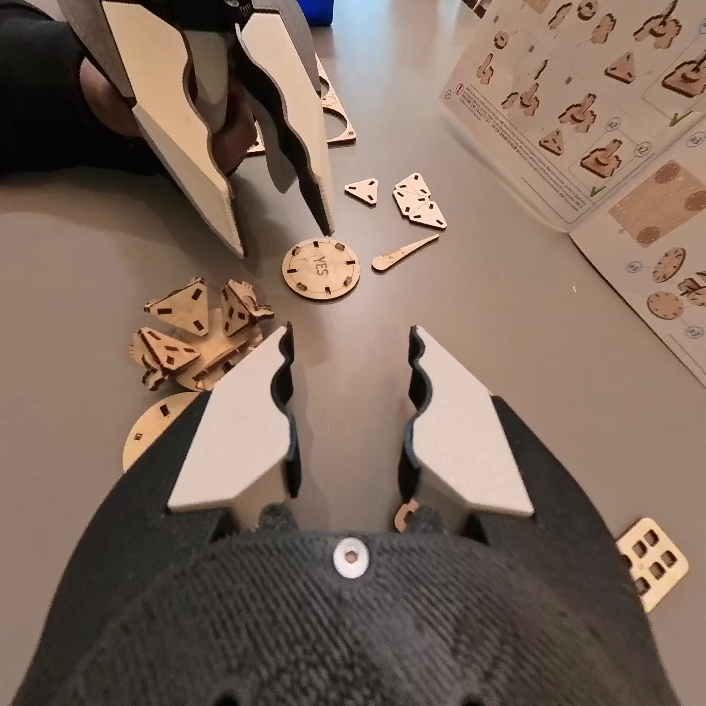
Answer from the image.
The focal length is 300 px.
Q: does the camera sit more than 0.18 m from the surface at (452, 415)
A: no
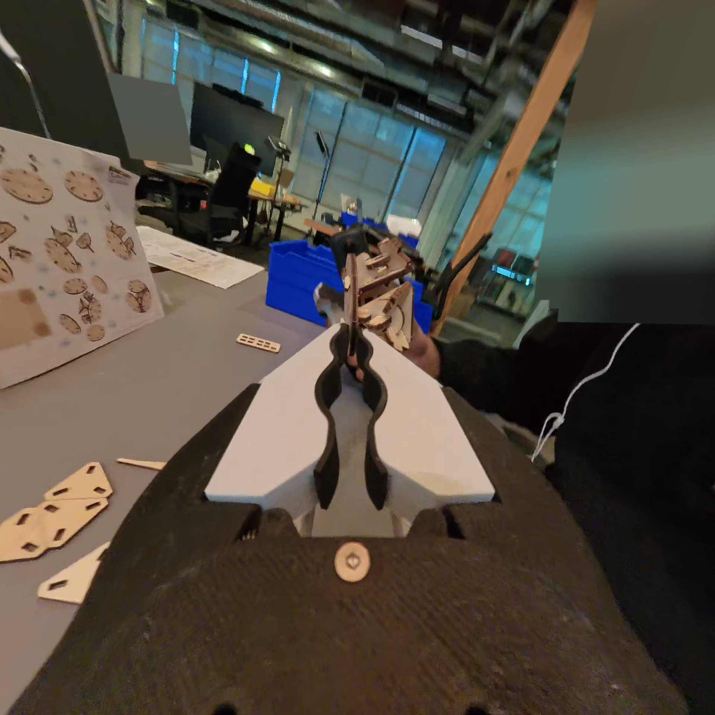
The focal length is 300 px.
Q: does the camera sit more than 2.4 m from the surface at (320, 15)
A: yes
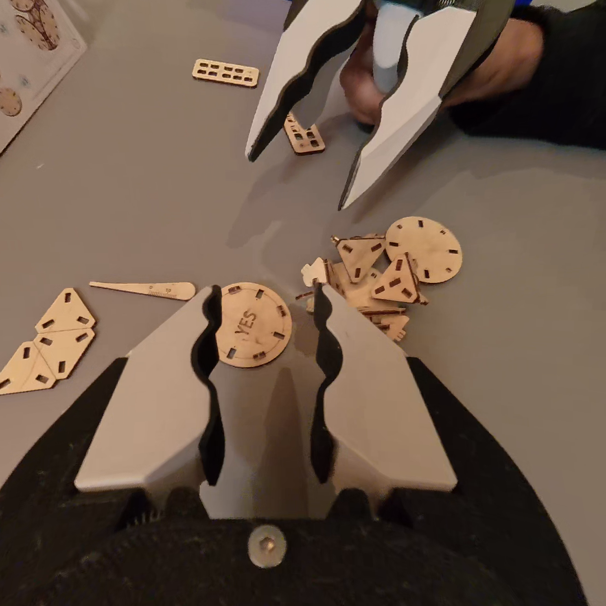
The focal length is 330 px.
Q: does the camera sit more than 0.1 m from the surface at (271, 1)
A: yes
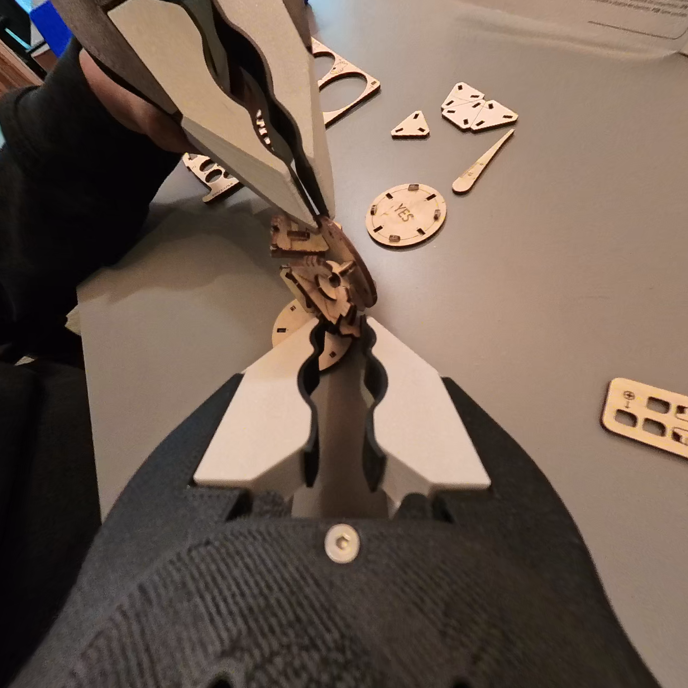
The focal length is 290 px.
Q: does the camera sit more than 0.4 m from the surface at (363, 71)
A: no
